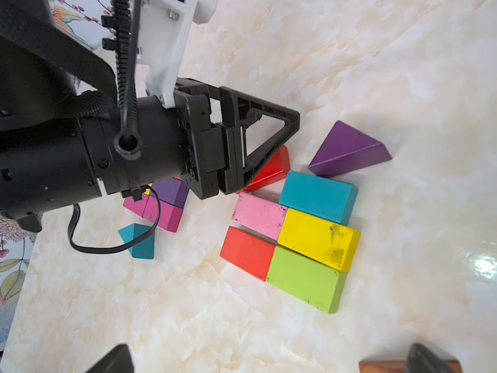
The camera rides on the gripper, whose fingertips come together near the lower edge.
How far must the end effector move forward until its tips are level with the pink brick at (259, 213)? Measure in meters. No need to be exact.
approx. 0.16 m
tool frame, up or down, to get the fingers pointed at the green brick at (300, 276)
down
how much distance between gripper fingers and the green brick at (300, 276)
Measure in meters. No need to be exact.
approx. 0.13 m
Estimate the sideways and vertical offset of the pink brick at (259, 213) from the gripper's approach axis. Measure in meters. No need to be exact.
0.01 m to the left, 0.03 m down
